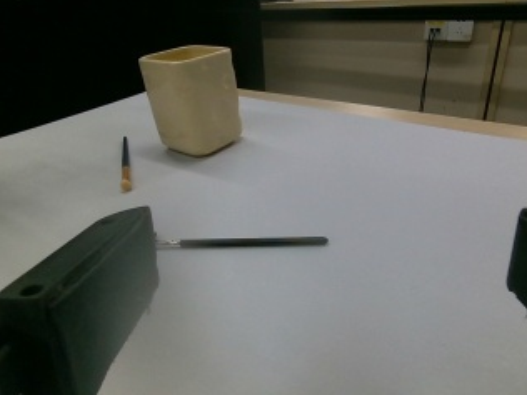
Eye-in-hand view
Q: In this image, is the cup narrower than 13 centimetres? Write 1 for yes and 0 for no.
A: 1
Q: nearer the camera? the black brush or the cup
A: black brush
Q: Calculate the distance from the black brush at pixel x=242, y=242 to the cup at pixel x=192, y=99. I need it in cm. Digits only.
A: 18.7
